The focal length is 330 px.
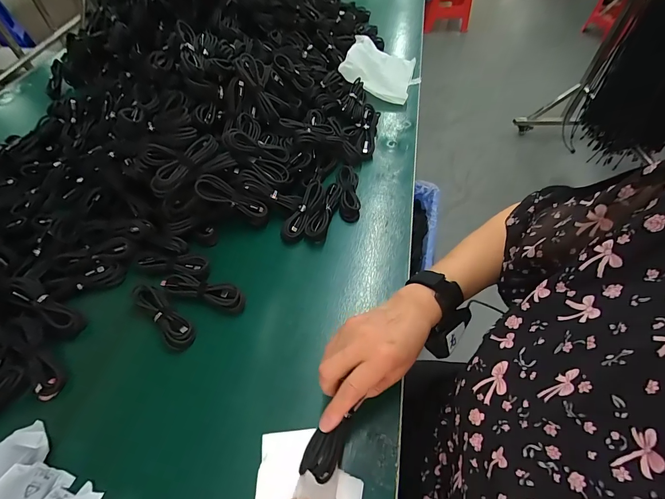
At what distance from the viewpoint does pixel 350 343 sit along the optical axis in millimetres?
315

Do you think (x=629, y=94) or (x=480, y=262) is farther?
(x=629, y=94)

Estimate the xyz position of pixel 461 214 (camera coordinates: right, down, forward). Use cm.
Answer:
(61.3, -16.5, 158.5)

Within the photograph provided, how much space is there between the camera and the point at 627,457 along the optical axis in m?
0.169

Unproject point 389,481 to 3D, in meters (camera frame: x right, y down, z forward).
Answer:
(0.057, 0.232, 0.334)

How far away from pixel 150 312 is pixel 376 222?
13.94 inches

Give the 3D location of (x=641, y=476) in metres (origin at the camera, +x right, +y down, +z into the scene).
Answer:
(0.149, 0.109, 0.160)

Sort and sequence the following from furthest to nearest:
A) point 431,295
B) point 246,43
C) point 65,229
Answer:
point 246,43
point 65,229
point 431,295

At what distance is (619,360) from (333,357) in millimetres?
208

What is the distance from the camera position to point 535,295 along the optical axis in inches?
10.64

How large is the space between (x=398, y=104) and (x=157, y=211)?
0.548 m

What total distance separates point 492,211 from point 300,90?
133.6 centimetres

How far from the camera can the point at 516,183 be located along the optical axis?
1882 mm

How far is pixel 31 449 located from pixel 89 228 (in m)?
0.286

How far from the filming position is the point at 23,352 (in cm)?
40.5

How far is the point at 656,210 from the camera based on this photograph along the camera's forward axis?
21.5 centimetres

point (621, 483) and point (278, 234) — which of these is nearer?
point (621, 483)

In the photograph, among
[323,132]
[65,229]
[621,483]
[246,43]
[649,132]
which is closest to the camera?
[621,483]

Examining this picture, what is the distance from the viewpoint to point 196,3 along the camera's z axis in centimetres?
74.3

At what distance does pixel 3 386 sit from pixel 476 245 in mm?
577

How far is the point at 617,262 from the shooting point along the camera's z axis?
226mm

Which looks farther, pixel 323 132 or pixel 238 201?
pixel 323 132

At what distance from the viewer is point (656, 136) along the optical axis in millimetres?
1319
